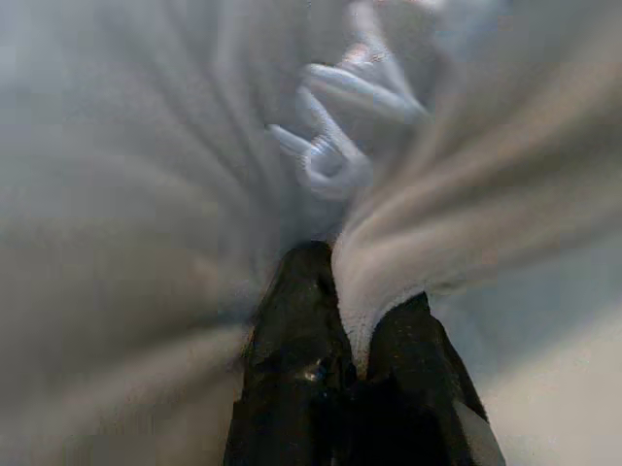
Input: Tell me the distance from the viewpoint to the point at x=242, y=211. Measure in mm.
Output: Approx. 83mm
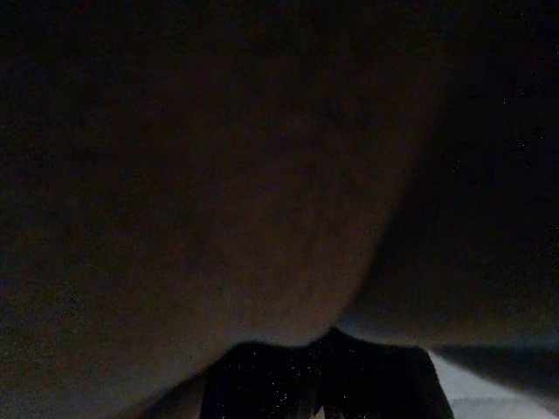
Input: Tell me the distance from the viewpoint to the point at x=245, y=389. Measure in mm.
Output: Approx. 58mm
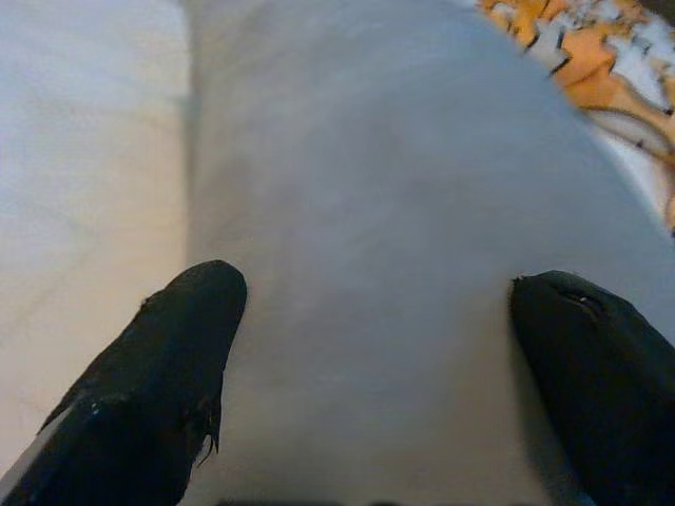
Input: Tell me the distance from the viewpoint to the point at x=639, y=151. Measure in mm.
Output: Approx. 541mm
